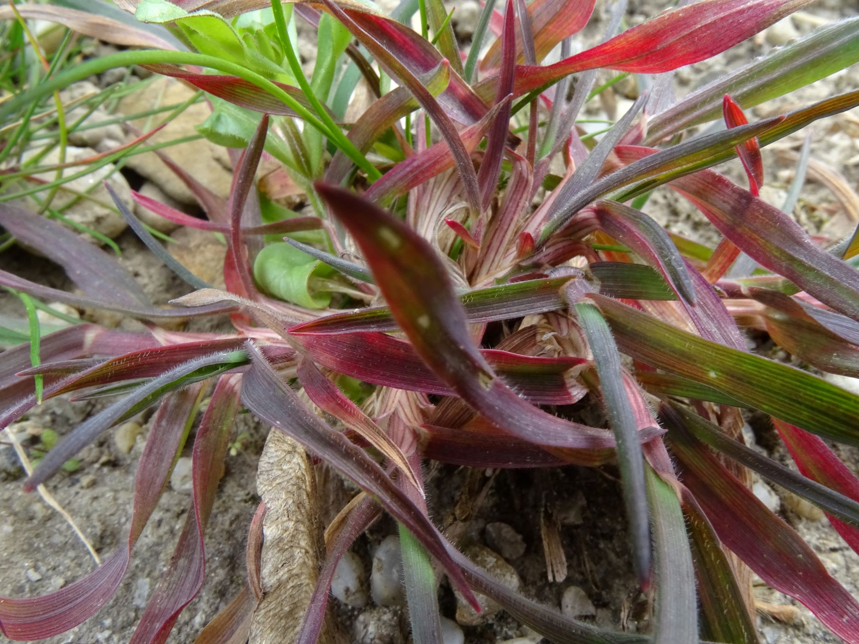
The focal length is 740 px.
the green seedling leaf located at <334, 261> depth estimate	11.6cm
